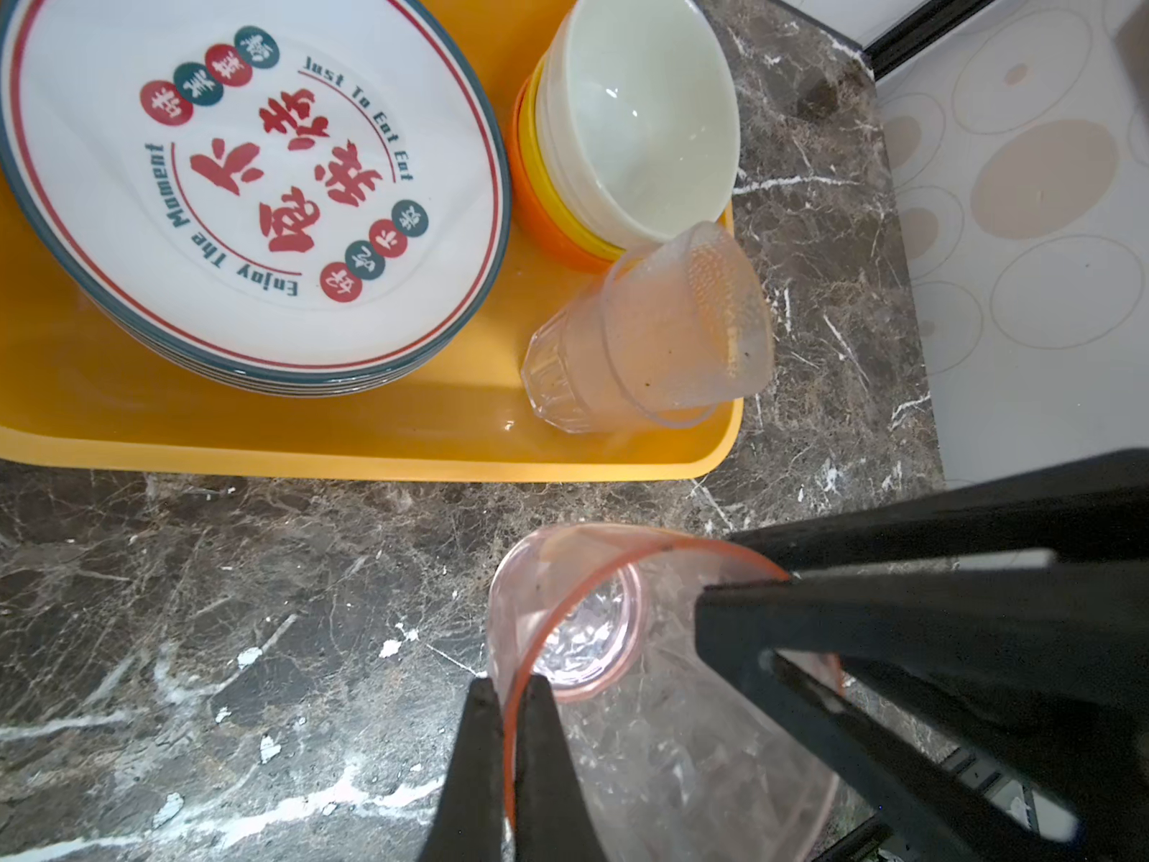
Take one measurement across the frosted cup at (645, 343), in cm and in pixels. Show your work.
Physical span ≈ 7.7 cm
Edges: (613, 267), (680, 426)
Apparent span = √((680 - 613)² + (426 - 267)²) = 173 px
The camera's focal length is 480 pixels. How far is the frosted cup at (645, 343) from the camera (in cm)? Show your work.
Depth = focal length · physical span / apparent span = 480 · 7.7 / 173 = 21.4 cm
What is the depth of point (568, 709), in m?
0.132
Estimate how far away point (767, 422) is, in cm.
40.1
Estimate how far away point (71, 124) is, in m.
0.182
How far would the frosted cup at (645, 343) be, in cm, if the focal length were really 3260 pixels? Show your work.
Depth = focal length · physical span / apparent span = 3260 · 7.7 / 173 = 145.1 cm
